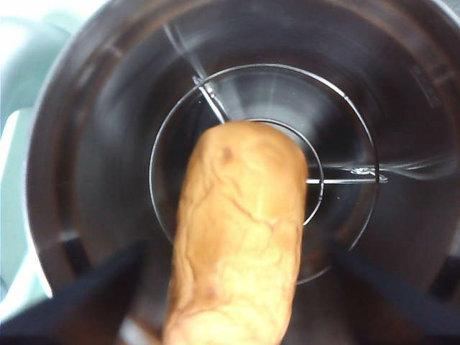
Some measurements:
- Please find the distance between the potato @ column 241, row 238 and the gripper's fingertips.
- Distance from the claw tips to the potato @ column 241, row 238 is estimated at 0.7 in.
